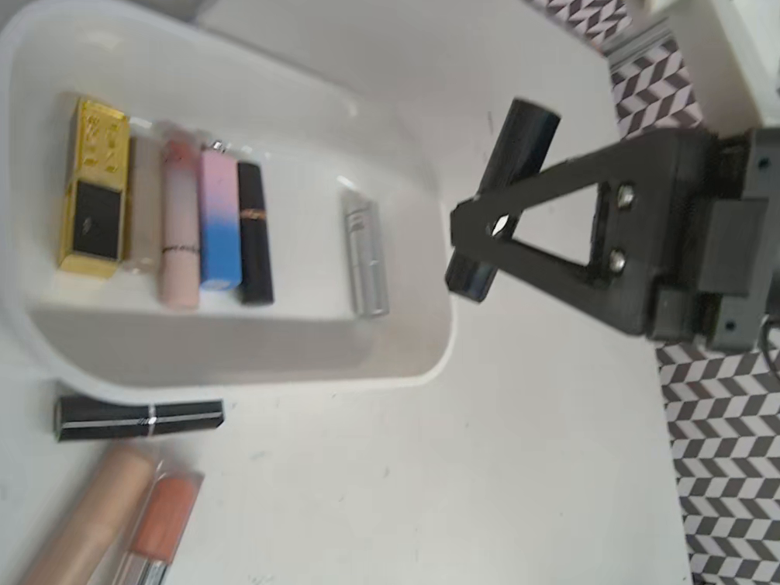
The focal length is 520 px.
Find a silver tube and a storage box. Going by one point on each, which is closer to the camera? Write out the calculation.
Silver tube: pixel (365, 261), depth ≈ 37.8 cm
Storage box: pixel (4, 108), depth ≈ 20.8 cm
Depths: 20.8 < 37.8
Closer to the camera: storage box
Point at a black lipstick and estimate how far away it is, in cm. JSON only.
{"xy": [526, 138], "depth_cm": 20.5}
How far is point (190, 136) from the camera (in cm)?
31.1
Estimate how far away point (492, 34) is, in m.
0.597
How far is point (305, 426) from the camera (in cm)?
34.7
